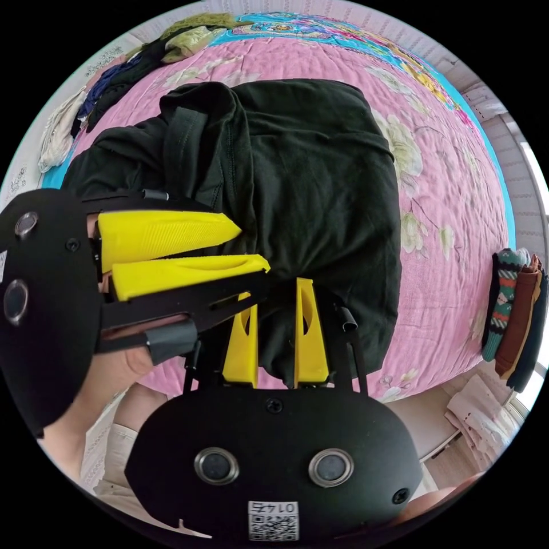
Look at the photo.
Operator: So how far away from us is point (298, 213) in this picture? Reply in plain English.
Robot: That's 6.4 inches.
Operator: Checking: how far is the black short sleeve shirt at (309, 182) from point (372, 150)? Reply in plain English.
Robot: I get 4.3 inches.
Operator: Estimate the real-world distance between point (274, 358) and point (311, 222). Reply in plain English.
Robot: 6.6 inches or so.
